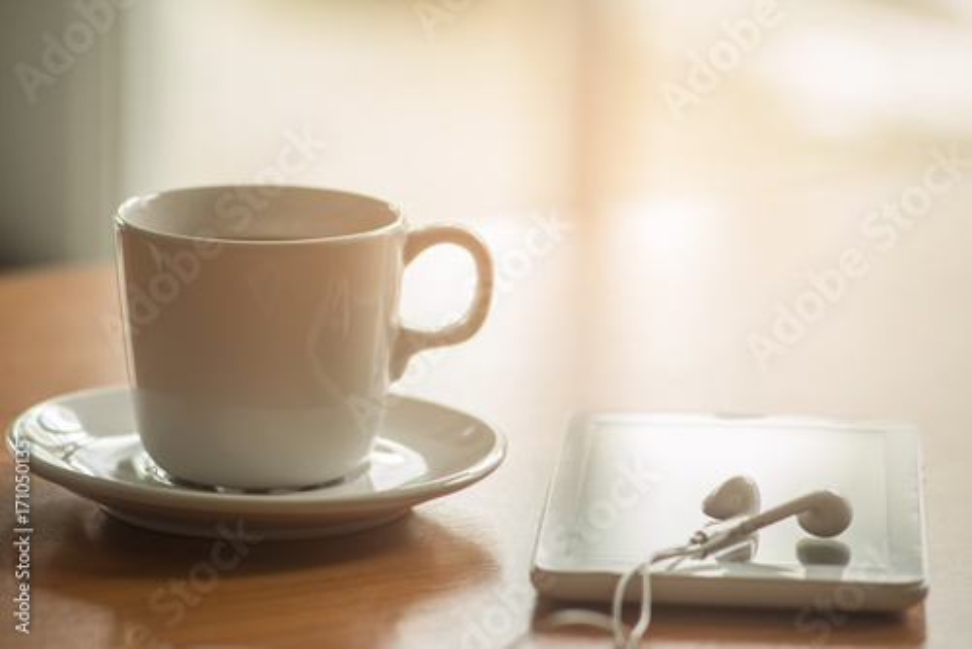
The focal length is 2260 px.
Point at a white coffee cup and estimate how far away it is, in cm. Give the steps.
Location: (271, 327)
Edges: (131, 381), (481, 241)
Size in the image = sqrt((481 - 131)^2 + (381 - 241)^2) = 377 px
True size ≈ 10.7 cm
Distance = focal length * true size / size in the image = 2260 * 10.7 / 377 = 64.1 cm
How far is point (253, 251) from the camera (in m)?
0.626
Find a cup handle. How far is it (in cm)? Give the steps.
Location: (475, 307)
Edges: (399, 377), (465, 228)
Size in the image = sqrt((465 - 399)^2 + (377 - 228)^2) = 163 px
True size ≈ 4.9 cm
Distance = focal length * true size / size in the image = 2260 * 4.9 / 163 = 67.9 cm
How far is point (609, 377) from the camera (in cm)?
83.5
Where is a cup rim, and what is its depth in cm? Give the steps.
Location: (230, 187)
Edges: (117, 214), (401, 218)
Size in the image = sqrt((401 - 117)^2 + (218 - 214)^2) = 284 px
True size ≈ 8.2 cm
Distance = focal length * true size / size in the image = 2260 * 8.2 / 284 = 65.3 cm
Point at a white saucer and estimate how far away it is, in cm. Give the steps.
Location: (177, 506)
Edges: (10, 447), (492, 471)
Size in the image = sqrt((492 - 10)^2 + (471 - 447)^2) = 483 px
True size ≈ 14.4 cm
Distance = focal length * true size / size in the image = 2260 * 14.4 / 483 = 67.4 cm
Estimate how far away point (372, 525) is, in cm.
65.4
